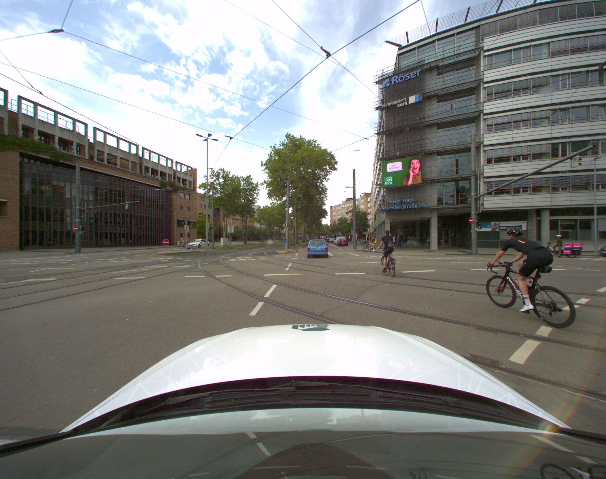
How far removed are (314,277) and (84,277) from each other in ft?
31.6

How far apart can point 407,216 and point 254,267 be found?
22.3 m

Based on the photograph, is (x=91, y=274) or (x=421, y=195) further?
(x=421, y=195)

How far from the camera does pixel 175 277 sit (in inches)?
369

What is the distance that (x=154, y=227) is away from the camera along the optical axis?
4569 centimetres

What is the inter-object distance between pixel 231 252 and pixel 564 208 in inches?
1390

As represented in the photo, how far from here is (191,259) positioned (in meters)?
17.8

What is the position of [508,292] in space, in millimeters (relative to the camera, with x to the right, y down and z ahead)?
(4070, 1090, 4582)

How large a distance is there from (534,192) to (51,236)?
5919 centimetres

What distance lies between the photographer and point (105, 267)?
13.1 metres

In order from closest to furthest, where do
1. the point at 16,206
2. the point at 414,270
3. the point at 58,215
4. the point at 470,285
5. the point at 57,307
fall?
the point at 57,307, the point at 470,285, the point at 414,270, the point at 16,206, the point at 58,215

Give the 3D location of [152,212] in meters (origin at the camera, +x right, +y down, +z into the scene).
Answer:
(-30.73, -5.01, 45.06)

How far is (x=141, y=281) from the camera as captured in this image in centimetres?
858

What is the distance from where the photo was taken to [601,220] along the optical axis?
72.2 ft

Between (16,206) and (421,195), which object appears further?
(16,206)

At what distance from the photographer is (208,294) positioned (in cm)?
642

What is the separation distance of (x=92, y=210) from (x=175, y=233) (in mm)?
18566

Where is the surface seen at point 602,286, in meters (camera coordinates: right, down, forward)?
(8.82, 1.42, 6.76)

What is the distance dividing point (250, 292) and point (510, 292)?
20.2 feet

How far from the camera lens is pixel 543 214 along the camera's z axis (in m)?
22.6

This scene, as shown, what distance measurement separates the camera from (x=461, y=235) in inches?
1153

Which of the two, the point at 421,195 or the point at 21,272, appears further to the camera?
the point at 421,195

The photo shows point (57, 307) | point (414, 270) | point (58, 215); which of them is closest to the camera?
point (57, 307)
